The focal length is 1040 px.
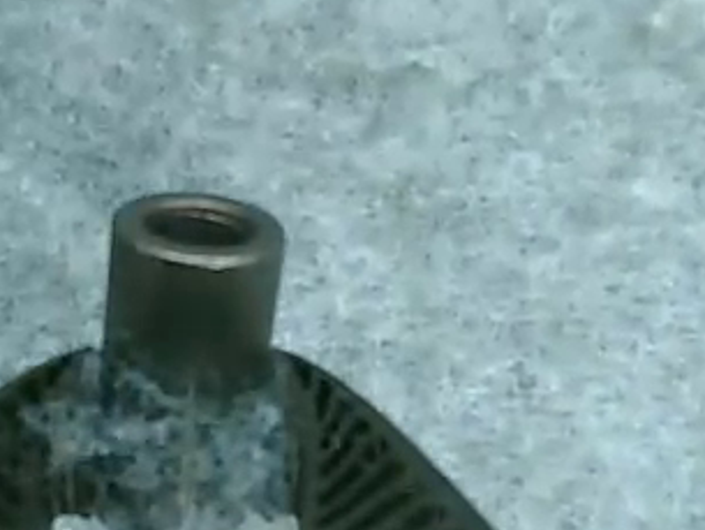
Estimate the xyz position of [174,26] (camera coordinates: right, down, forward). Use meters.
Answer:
(-0.026, -0.036, 0.152)

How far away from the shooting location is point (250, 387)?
11.1 centimetres

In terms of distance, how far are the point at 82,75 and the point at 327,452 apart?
0.074 meters

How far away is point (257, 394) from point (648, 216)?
0.074 m

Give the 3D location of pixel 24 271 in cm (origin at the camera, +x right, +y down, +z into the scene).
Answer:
(-4.9, 0.1, 15.2)

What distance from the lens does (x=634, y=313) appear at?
159mm

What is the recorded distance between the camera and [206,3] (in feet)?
0.499

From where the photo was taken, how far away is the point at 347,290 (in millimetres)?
156

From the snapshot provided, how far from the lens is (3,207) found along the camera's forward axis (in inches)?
5.96

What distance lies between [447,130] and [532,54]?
1.7 centimetres

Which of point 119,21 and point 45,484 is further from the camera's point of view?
point 119,21

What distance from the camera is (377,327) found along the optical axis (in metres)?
0.156

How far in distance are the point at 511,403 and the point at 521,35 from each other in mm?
54

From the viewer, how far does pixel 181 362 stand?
10.6cm

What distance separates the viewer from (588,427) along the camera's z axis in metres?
0.160

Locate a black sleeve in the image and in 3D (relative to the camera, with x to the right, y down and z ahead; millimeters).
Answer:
[195, 285], at (-15, 2, 102)

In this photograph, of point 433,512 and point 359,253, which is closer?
point 433,512
